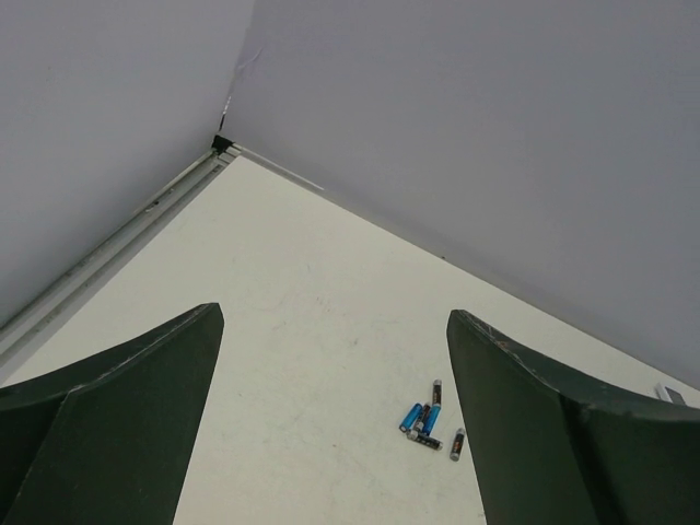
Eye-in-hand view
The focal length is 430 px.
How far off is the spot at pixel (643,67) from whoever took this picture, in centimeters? approximately 56.7 cm
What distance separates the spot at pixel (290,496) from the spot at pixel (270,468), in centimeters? approximately 3.0 cm
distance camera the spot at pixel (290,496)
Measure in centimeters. approximately 38.8 cm
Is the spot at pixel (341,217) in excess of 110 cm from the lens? no
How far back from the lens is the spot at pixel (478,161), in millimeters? approximately 705 mm
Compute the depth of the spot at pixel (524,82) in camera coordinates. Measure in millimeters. approximately 615 mm
